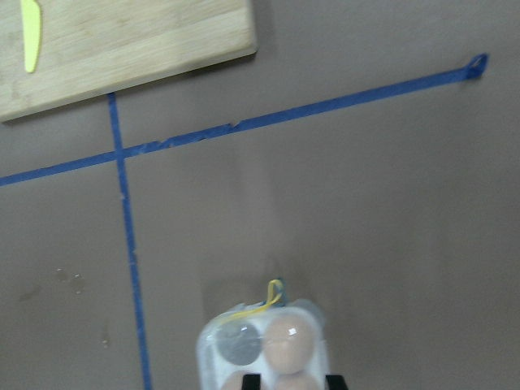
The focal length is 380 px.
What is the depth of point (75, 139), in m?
0.415
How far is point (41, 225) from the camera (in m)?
0.432
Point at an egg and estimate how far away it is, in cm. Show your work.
Location: (289, 337)
Opposite edges: (262, 343), (314, 343)
Size in pixels = 314 - 262 = 52 px
True size: about 4.3 cm
Depth = focal length * true size / size in pixels = 380 * 4.3 / 52 = 31.4 cm
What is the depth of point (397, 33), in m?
0.316
